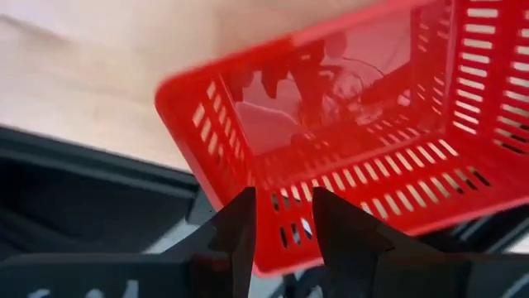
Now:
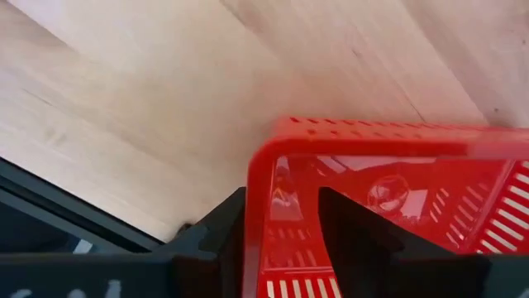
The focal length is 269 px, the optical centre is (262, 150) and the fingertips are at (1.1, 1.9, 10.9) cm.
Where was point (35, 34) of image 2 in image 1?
[40, 42]
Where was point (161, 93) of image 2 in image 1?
[150, 54]
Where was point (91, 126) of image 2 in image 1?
[111, 96]
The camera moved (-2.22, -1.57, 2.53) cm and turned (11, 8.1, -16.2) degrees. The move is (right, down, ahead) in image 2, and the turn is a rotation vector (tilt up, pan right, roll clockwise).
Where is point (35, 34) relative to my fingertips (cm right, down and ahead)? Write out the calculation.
Match in image 1: (40, 42)
Lens distortion: small, but there's too little parallax to triangulate reliably
Depth: about 9.0 cm
Right of the camera = (x - centre x) * depth / focal length = (35 - 262) * 9.0 / 269 = -7.6 cm
Down from the camera = (y - centre y) * depth / focal length = (34 - 150) * 9.0 / 269 = -3.9 cm
Offset = (right, down, depth) - fingertips = (-7.6, -3.9, 9.0) - (1.1, 1.9, 10.9) = (-8.7, -5.8, -1.9) cm
Between the fingers? no
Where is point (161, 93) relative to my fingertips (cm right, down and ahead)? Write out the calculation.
Match in image 1: (150, 54)
Lens distortion: small
With the camera's turn undone = (150, 54) rotated by (-11, -8.1, 16.2) degrees = (136, 72)
Disparity in x = 136 - 161 = -25 px
Pixels from centre = 136 - 262 = -126 px
Depth = (focal length * move right - pixels from centre * move ahead) / disparity = (269 * (-2.22) - (-126) * 2.53) / (-25) = (-597.18 - (-318.78)) / (-25) = -278.4 / (-25) = 11.1 cm
Right of the camera = (x - centre x) * depth / focal length = (161 - 262) * 11.1 / 269 = -4.2 cm
Down from the camera = (y - centre y) * depth / focal length = (93 - 150) * 11.1 / 269 = -2.4 cm
Offset = (right, down, depth) - fingertips = (-4.2, -2.4, 11.1) - (1.1, 1.9, 10.9) = (-5.3, -4.3, 0.2) cm
Between the fingers? no
